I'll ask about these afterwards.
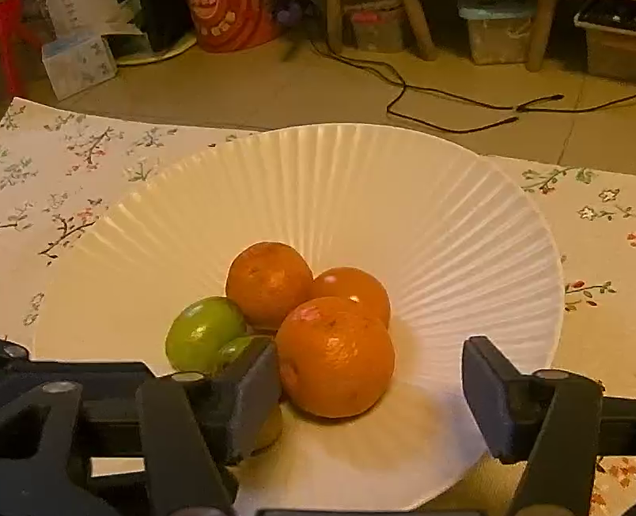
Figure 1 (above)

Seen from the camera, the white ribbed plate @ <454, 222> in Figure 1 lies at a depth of 0.244 m.
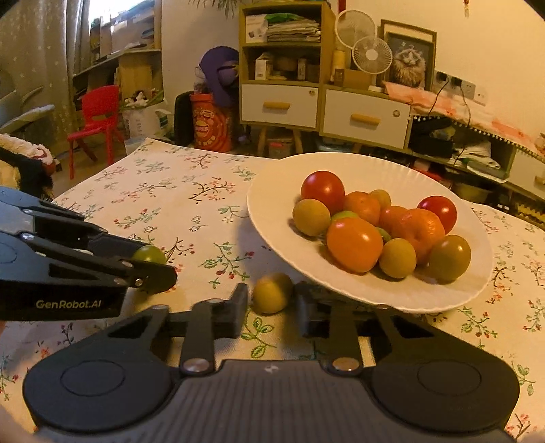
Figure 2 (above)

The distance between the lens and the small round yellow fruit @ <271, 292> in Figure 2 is 0.144 m.
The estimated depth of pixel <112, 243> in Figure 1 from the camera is 0.265 m.
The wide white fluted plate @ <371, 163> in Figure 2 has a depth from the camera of 0.259 m.
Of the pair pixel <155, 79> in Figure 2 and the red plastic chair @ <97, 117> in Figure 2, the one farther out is pixel <155, 79> in Figure 2.
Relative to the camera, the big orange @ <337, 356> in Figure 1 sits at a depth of 0.183 m.
